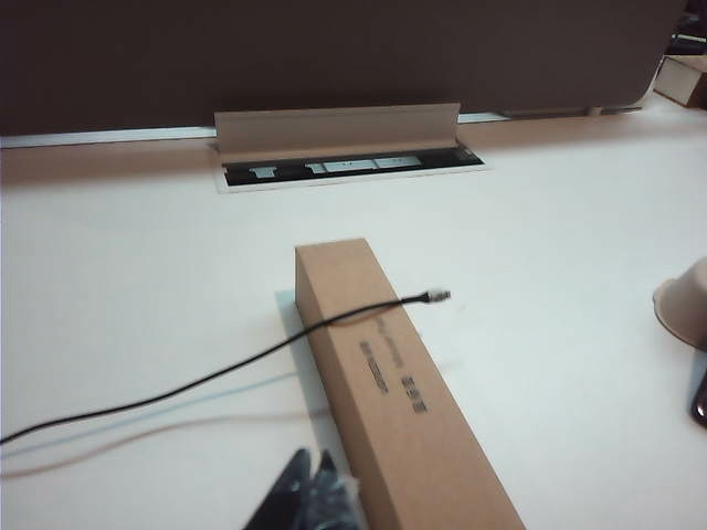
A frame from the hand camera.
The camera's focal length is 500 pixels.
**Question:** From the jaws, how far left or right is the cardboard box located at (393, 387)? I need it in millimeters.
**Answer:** Centering the tool tip on the cardboard box located at (393, 387) calls for a sideways translation of 28 millimeters right.

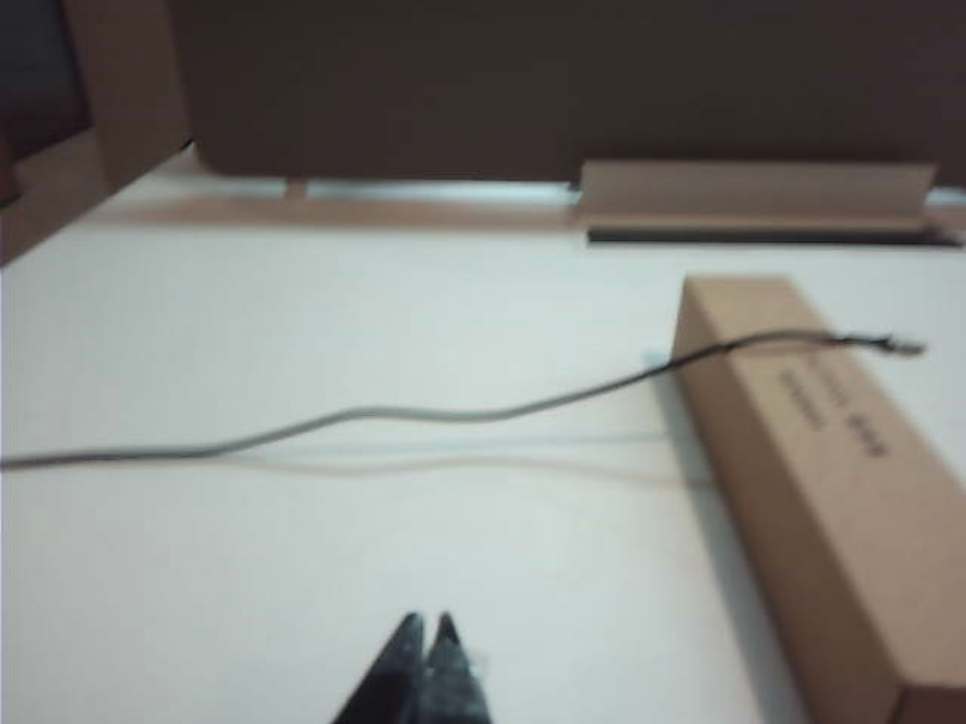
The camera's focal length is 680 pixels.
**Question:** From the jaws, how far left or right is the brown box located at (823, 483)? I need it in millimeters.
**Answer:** Centering the tool tip on the brown box located at (823, 483) calls for a sideways translation of 135 millimeters right.

